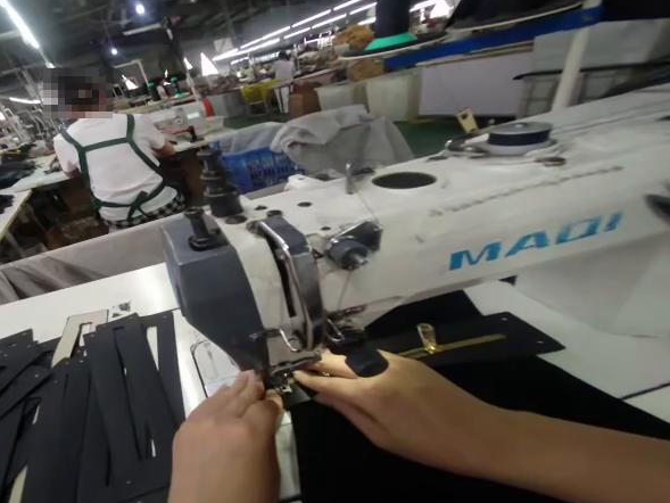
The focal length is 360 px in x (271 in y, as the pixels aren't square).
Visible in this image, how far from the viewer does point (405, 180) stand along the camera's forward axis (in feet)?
0.727

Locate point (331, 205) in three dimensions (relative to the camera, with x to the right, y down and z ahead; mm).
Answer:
(-3, -32, 199)

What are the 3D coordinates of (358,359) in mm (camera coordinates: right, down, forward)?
(10, 75, 210)

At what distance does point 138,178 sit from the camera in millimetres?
1186

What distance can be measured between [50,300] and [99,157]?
0.989m

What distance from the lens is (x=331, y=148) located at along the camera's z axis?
142.8cm

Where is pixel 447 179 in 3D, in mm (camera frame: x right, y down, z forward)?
(54, -50, 221)

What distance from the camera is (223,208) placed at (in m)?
0.189

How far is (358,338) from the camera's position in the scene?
0.232 metres

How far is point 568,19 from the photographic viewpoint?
57.0 centimetres

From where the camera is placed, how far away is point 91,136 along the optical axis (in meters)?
1.093

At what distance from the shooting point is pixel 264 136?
1720mm

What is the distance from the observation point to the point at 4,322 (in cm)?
38.0
